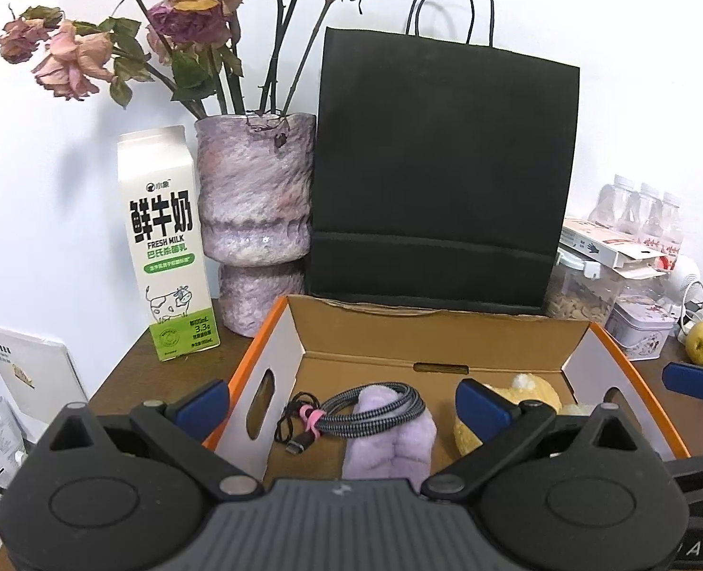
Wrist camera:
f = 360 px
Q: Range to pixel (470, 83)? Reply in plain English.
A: In this image, the depth of pixel (470, 83) is roughly 268 millimeters.
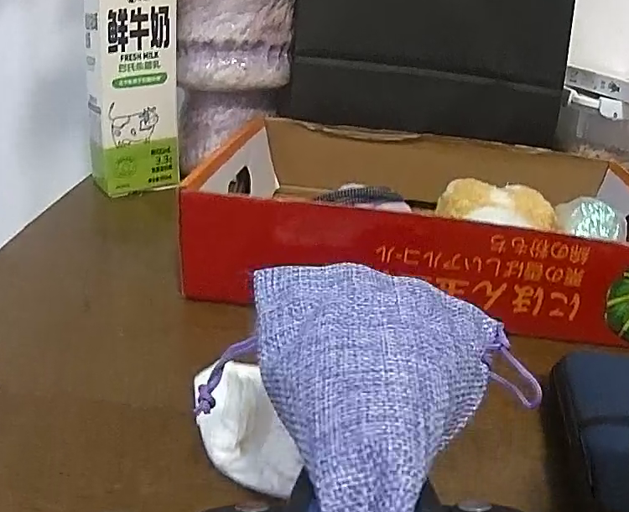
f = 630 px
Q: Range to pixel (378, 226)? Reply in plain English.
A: In this image, the depth of pixel (378, 226) is roughly 338 millimeters.
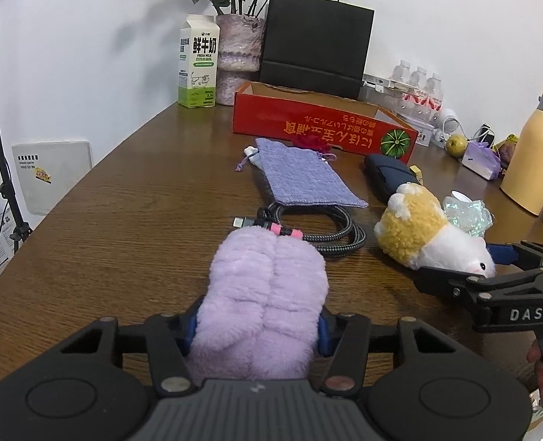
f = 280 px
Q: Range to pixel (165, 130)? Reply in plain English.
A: In this image, the depth of pixel (165, 130) is roughly 433 millimeters.
